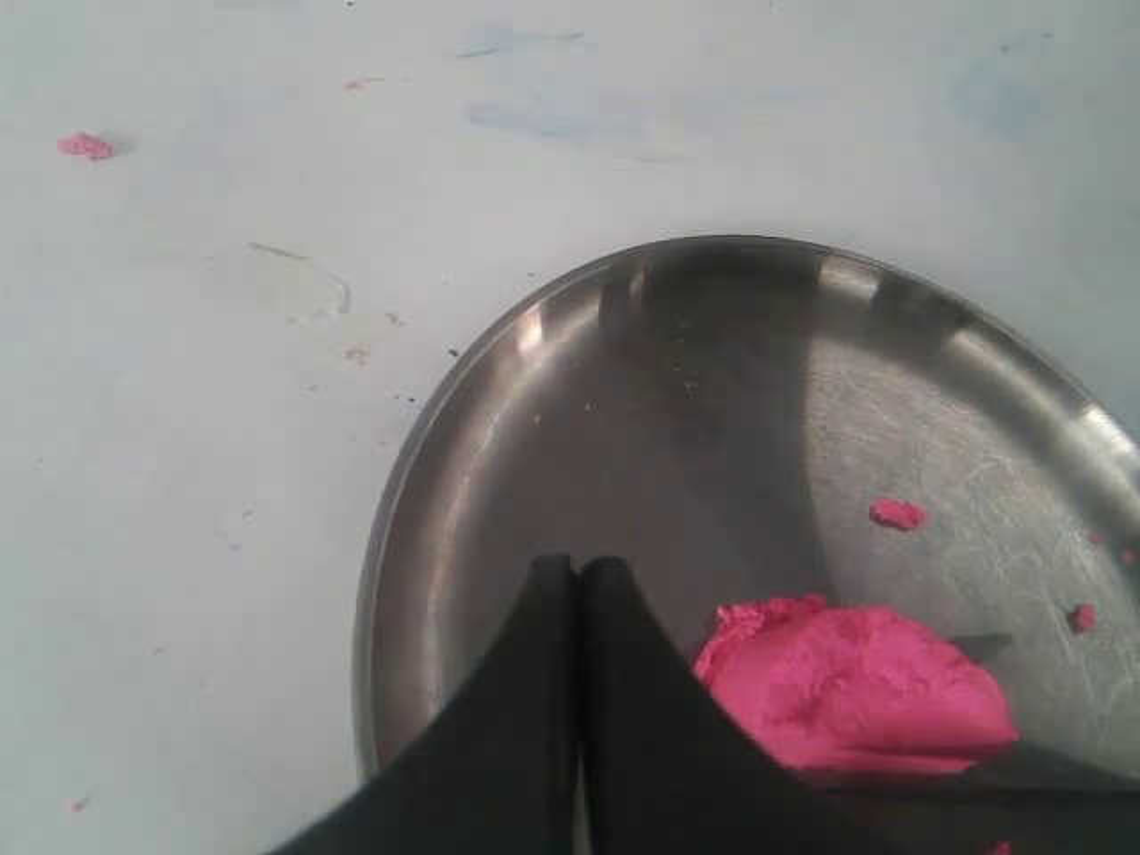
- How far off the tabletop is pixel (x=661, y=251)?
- 1.6 centimetres
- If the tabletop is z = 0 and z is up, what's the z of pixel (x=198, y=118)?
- 0.0 centimetres
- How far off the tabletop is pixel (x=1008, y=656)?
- 0.0 centimetres
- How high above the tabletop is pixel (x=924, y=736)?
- 2.6 centimetres
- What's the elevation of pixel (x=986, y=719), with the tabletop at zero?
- 2.9 centimetres
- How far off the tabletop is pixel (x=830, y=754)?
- 2.0 centimetres
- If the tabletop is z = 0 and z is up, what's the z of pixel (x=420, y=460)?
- 1.5 centimetres
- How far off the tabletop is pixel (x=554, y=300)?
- 1.5 centimetres
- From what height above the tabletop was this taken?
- 20.7 centimetres
